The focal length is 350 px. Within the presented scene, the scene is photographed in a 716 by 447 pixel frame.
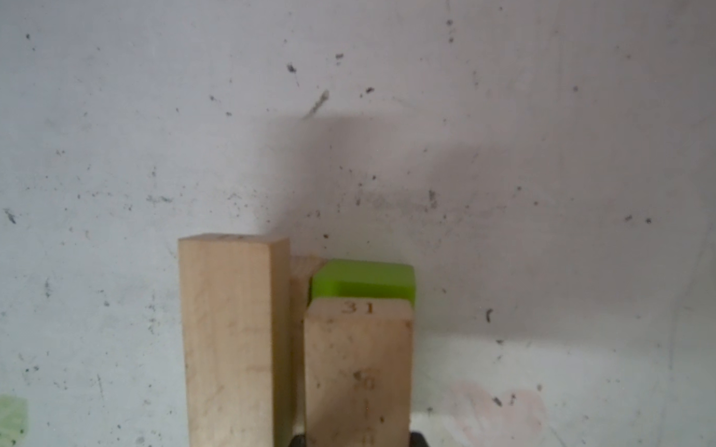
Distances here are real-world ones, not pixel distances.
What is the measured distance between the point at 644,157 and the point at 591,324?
0.173ft

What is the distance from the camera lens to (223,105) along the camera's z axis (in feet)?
0.417

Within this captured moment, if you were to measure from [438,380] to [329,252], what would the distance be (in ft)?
0.195

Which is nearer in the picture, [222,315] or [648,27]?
[222,315]

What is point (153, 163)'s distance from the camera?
0.132m

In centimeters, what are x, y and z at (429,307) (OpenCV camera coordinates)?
(2.6, 2.9, 12.3)

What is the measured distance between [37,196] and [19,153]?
0.055 feet

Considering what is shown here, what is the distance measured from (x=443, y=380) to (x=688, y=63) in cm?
12.0

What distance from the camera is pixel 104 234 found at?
13.7 centimetres

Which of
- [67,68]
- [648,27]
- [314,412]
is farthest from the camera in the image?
[67,68]

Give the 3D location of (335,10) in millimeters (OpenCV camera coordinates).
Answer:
(-8, -64, 120)

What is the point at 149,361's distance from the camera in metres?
0.139

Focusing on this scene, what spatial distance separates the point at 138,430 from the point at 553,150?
19.1 centimetres

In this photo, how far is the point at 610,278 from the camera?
0.376ft

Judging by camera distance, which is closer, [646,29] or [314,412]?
[314,412]

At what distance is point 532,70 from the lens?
11.3 cm

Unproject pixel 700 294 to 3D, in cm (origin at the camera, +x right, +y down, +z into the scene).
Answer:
(11.1, 2.2, 11.1)

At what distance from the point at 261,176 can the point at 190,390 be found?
0.227 ft

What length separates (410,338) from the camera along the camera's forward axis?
75mm

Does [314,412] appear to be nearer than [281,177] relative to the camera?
Yes

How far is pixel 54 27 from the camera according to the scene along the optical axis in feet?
0.436

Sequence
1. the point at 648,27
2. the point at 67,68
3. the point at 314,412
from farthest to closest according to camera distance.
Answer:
1. the point at 67,68
2. the point at 648,27
3. the point at 314,412

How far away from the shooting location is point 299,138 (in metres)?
0.124
